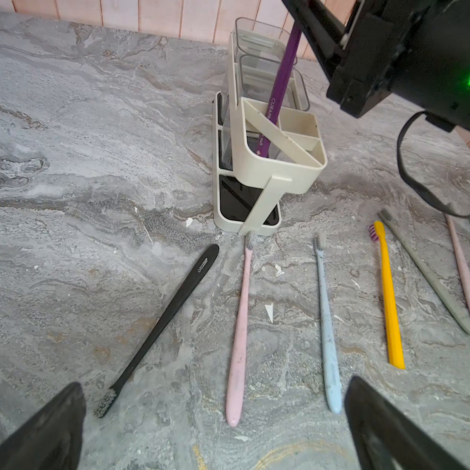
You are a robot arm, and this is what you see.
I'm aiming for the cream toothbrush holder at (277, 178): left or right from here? right
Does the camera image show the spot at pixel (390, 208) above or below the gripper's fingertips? above
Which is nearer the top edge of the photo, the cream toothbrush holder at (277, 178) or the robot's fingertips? the cream toothbrush holder at (277, 178)
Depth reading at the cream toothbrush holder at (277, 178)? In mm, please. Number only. 235
